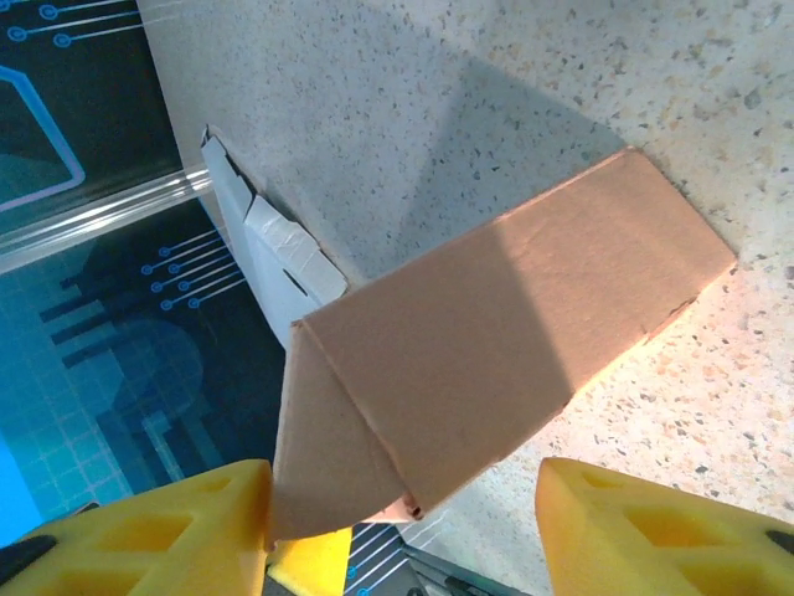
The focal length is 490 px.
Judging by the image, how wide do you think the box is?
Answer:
Approximately 4.3 cm.
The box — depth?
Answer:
Approximately 10.0 cm.
